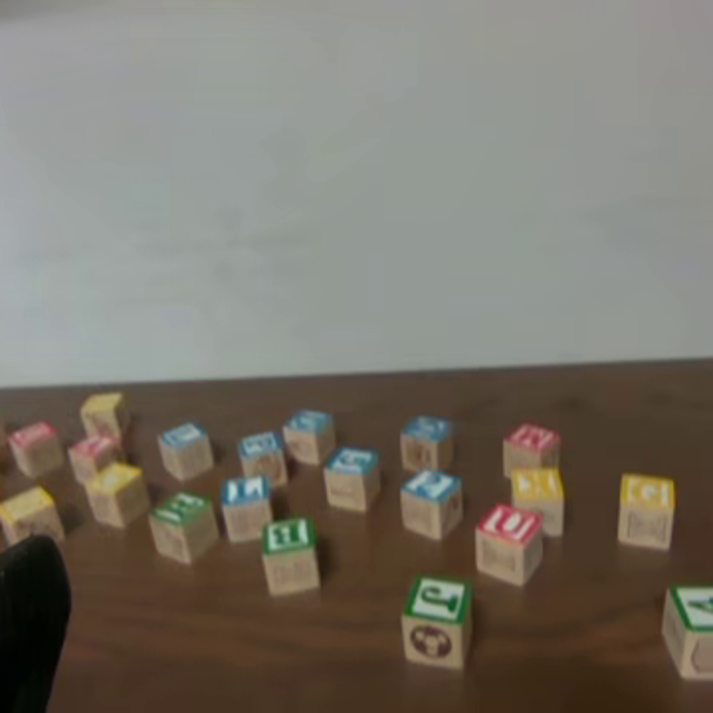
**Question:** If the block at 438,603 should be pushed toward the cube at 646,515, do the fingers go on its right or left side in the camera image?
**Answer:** left

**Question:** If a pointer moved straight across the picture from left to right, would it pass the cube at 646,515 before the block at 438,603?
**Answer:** no

